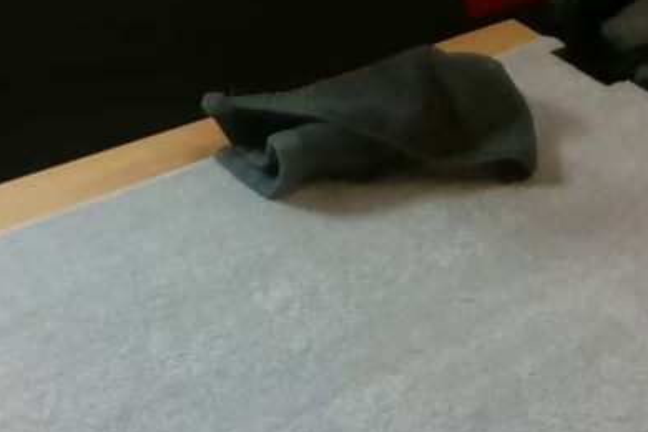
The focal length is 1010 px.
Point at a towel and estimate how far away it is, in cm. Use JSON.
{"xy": [387, 118], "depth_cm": 69.9}
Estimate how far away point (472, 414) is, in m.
0.564
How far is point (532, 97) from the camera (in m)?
0.821
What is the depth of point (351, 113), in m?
0.690
